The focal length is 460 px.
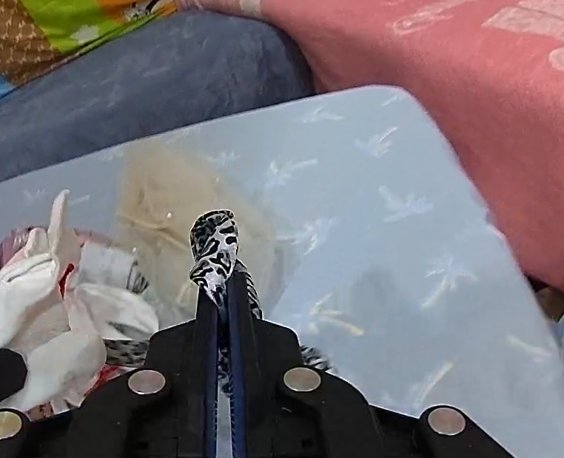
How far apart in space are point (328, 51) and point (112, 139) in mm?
370

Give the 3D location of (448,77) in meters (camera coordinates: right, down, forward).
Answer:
(0.191, -0.164, 0.471)

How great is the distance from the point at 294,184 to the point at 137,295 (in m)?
0.18

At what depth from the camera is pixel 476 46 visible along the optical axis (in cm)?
44.5

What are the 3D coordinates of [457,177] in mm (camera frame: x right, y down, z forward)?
(154, -42, 380)

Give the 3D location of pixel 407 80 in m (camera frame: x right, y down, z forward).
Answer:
(0.159, -0.179, 0.533)

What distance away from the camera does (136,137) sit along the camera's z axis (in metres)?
0.71

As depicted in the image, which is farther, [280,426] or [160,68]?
[160,68]

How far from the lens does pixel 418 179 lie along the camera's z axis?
1.276ft

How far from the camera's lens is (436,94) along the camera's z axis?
0.50 m

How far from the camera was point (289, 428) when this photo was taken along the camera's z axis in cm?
7.8

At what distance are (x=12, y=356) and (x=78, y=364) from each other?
2.7 centimetres

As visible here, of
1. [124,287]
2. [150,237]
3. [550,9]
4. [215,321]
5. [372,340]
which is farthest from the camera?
[550,9]

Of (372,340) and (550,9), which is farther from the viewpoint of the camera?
(550,9)

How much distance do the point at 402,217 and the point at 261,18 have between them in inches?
23.26

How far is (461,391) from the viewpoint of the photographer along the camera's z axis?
247 millimetres

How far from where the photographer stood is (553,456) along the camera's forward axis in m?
0.20

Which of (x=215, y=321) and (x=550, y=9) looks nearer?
(x=215, y=321)

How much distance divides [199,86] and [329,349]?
1.903 ft

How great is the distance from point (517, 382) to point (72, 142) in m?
0.67

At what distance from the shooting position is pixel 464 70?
45.0cm

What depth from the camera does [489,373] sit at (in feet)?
0.82

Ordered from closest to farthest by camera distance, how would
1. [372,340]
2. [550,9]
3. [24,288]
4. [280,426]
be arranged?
1. [280,426]
2. [24,288]
3. [372,340]
4. [550,9]
